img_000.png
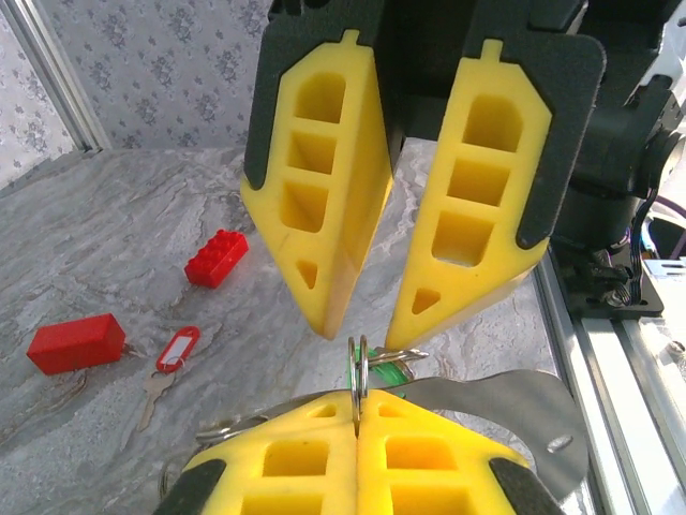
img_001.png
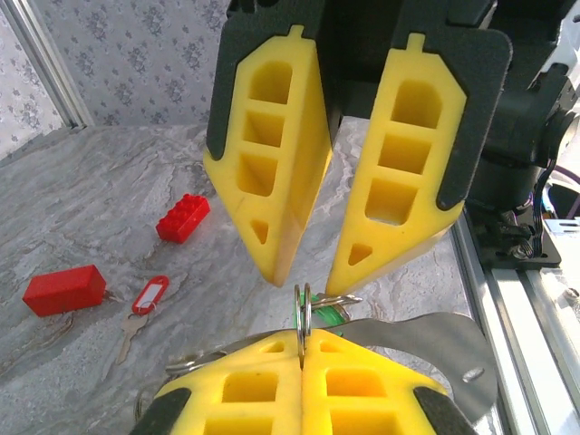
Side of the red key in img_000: left.
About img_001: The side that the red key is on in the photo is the left.
